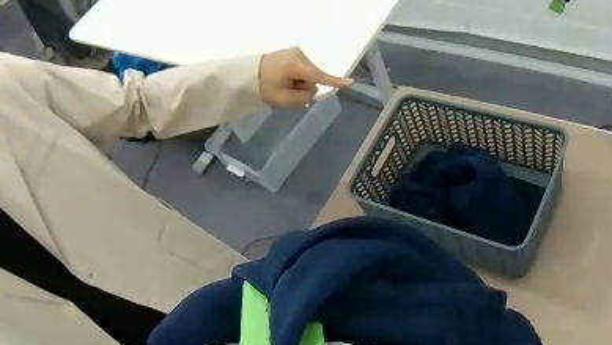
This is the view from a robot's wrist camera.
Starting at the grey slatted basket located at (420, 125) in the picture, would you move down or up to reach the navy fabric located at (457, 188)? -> down
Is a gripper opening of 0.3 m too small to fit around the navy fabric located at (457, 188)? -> No.
